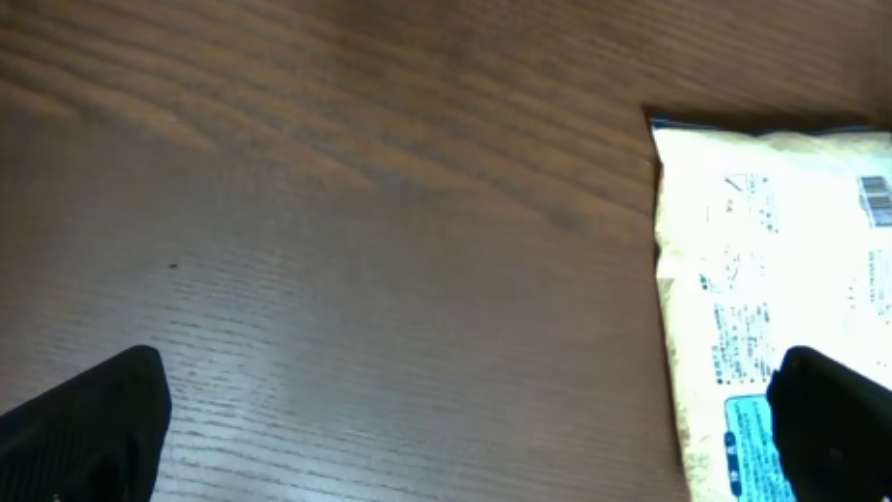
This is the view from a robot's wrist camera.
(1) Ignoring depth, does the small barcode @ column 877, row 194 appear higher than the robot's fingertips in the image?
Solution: yes
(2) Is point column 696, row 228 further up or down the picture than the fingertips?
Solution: up
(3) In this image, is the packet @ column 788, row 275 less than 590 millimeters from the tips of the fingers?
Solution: yes
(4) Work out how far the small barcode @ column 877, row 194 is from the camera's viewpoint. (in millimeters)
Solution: roughly 297 millimeters
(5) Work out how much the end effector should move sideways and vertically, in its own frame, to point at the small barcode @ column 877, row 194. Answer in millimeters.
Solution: right by 198 millimeters, then down by 72 millimeters
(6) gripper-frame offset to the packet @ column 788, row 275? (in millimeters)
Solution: right by 156 millimeters, then down by 108 millimeters, then forward by 175 millimeters
